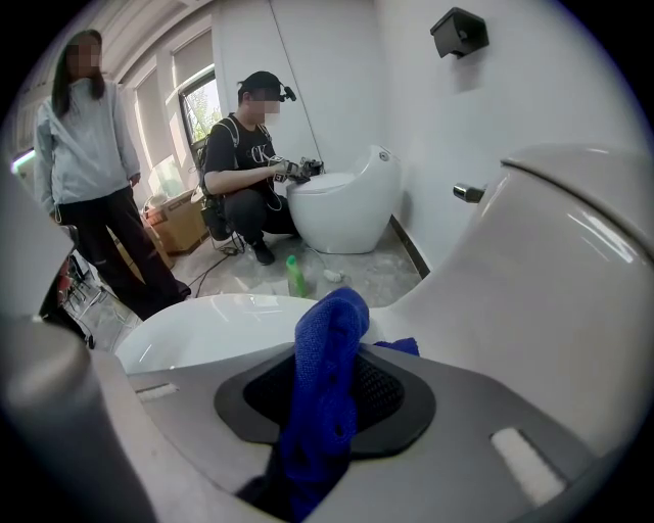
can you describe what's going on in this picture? it's a fisheye view of a bright room with white toilets, and the gripper in front has a blue cloth in it. one person in a black cap is squatting by a toilet in the back, and another person with long hair stands on the left. there are also some cardboard boxes and cables on the floor.
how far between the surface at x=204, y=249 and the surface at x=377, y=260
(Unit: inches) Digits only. 62.1
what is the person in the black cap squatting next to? they're squatting next to a white toilet.
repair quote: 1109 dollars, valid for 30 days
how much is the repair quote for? the repair quote is for 1109 dollars.
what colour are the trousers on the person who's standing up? they're black.
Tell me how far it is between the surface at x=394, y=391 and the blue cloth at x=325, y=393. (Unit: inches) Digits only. 1.8
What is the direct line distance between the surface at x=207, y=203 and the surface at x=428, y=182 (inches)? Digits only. 52.4
